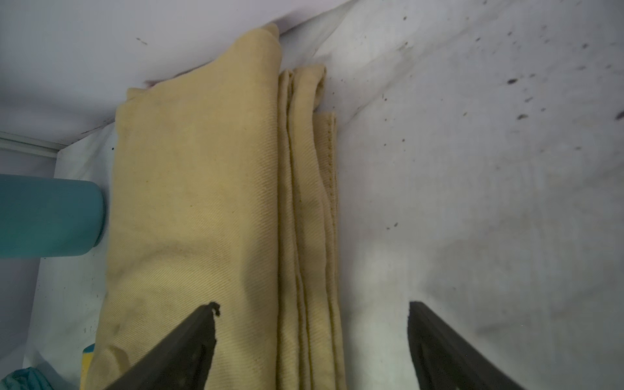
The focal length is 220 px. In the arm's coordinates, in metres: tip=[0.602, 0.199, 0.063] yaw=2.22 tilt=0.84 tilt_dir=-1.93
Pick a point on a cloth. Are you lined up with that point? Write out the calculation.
Cloth: pixel (202, 202)
Spot straight below the gripper: (339, 301)
Gap right in the picture ≈ -0.087 m
Gap up in the picture ≈ 0.054 m
Picture right, in the arm's axes = (cos(yaw), sin(yaw)) = (cos(2.22), sin(2.22)) = (-0.605, 0.797)
Picture up, in the arm's axes = (-sin(yaw), cos(yaw)) = (-0.797, -0.605)
Move = gap right × picture right + gap up × picture up = -0.087 × (-0.605, 0.797) + 0.054 × (-0.797, -0.605) = (0.010, -0.102) m
Goal = tip + move = (0.602, 0.199) + (0.010, -0.102) = (0.612, 0.097) m
Length of the move = √(0.010² + (-0.102)²) = 0.102 m
Lined up (within 0.02 m)? 0.102 ≥ 0.02, so no
